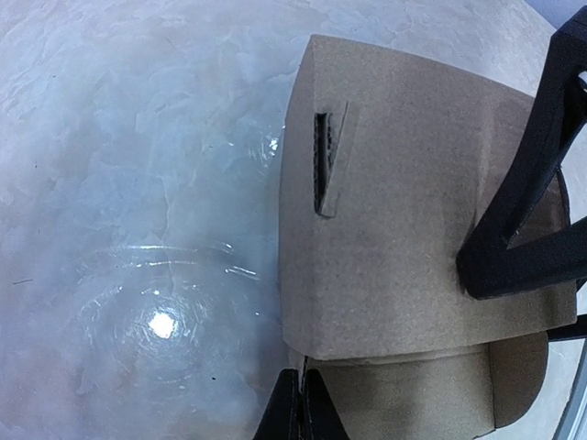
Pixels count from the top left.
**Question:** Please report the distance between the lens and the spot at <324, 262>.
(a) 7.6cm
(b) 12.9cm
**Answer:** a

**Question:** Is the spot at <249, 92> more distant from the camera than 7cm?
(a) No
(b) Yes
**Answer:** b

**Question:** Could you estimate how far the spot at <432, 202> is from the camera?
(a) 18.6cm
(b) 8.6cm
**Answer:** b

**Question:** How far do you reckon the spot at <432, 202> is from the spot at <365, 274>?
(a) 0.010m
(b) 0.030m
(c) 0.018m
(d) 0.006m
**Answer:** b

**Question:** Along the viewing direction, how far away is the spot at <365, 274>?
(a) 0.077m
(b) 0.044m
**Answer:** a

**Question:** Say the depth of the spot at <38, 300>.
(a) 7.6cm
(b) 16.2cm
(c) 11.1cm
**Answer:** c

